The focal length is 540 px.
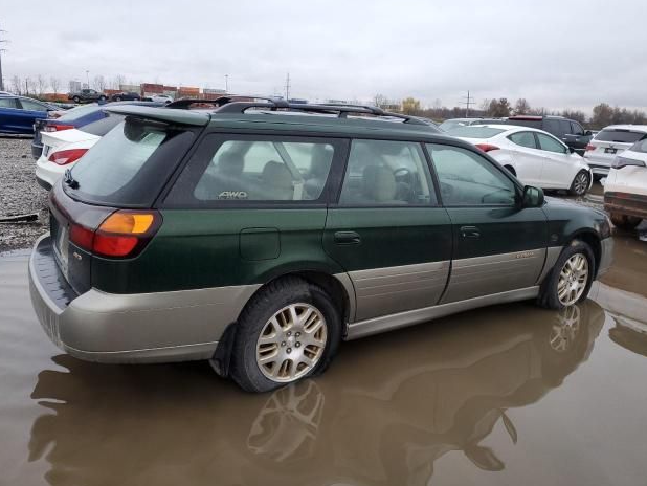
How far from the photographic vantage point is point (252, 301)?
3.01m

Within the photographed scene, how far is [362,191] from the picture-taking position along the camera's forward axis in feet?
11.3

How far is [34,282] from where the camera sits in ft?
10.4

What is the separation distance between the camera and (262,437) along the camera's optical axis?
2809mm

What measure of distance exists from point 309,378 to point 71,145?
494cm

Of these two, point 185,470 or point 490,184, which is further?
point 490,184

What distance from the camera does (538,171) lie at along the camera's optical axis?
11.0m

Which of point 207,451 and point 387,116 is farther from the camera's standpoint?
point 387,116

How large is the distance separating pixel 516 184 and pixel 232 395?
2.69m

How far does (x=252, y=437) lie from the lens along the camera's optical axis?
2805mm

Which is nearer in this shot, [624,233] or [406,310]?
[406,310]

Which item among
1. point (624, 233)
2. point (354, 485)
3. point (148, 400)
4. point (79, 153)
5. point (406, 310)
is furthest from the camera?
point (624, 233)

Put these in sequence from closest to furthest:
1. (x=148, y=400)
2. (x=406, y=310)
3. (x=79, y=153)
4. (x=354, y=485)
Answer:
1. (x=354, y=485)
2. (x=148, y=400)
3. (x=406, y=310)
4. (x=79, y=153)

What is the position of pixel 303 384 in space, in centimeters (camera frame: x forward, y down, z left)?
(332, 87, 12)

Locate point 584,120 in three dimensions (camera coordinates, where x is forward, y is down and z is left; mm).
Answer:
(55496, -12473, -26706)

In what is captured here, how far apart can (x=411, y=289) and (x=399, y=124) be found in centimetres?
118

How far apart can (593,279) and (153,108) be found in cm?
404

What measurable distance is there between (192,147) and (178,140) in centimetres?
8

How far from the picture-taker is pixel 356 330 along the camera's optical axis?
349 centimetres

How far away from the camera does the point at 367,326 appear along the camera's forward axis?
3527mm

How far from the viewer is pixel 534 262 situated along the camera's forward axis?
438cm

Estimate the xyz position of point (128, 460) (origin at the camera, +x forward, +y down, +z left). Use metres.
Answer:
(2.58, 1.03, 0.93)

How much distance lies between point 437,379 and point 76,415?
214cm
